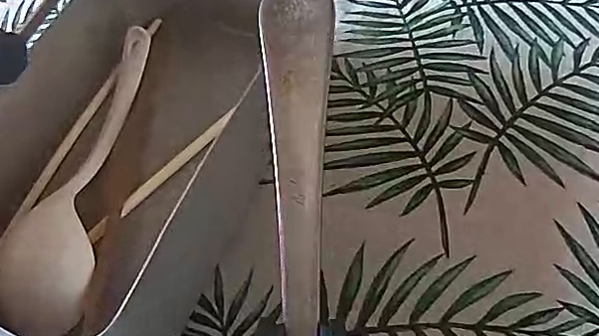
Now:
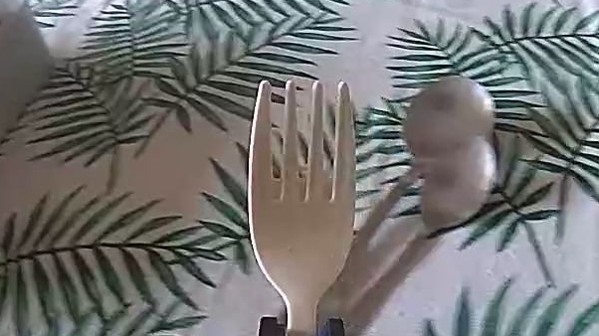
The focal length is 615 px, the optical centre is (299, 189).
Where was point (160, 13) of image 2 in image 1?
[435, 8]
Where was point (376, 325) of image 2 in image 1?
out of view
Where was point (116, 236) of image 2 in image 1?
[468, 314]
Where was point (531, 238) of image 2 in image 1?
out of view
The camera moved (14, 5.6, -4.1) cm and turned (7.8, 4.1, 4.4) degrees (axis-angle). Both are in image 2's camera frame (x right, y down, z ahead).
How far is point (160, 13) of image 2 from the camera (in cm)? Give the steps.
Same point in image 1: (435, 8)
Lens distortion: too large to triangulate
Depth ≈ 39.2 cm
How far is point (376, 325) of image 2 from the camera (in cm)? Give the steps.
Same point in image 1: out of view, so can't triangulate
Depth ≈ 23.1 cm
